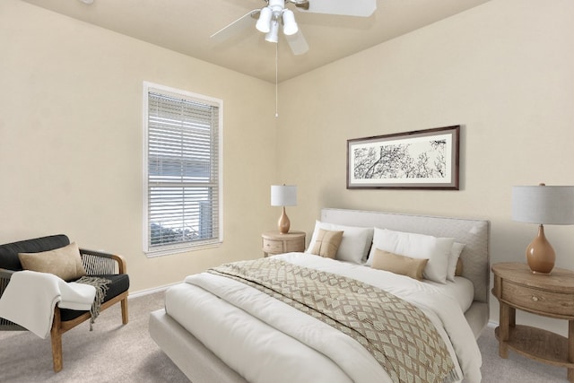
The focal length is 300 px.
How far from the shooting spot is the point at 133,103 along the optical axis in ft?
11.7

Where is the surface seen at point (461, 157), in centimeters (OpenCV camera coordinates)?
(175, -34, 299)

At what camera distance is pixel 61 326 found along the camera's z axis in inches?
86.1

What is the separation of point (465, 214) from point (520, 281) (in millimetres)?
930

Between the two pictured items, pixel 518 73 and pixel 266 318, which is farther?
pixel 518 73

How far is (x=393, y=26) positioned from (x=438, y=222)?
2141 mm

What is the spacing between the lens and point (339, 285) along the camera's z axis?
2137 mm

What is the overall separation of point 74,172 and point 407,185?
365cm

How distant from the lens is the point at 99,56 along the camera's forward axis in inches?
131

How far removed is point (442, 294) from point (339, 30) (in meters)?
2.83

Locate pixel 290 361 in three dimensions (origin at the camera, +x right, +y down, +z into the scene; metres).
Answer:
(0.01, 0.79, 1.39)

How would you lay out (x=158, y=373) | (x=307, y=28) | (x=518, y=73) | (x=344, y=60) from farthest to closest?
(x=344, y=60) > (x=307, y=28) > (x=518, y=73) > (x=158, y=373)

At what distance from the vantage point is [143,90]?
363 centimetres

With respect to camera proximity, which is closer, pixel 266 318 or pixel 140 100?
pixel 266 318

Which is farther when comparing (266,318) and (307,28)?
(307,28)

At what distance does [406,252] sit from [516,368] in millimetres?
1096

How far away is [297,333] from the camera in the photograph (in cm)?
156

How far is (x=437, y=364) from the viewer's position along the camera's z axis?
1.61 meters

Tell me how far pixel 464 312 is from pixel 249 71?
4032 mm

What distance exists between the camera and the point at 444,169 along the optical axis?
309 cm

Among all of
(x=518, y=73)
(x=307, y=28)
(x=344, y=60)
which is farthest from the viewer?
(x=344, y=60)

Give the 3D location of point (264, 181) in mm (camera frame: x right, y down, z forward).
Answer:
(-378, -163, 4918)

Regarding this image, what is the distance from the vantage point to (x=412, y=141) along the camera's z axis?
333 centimetres
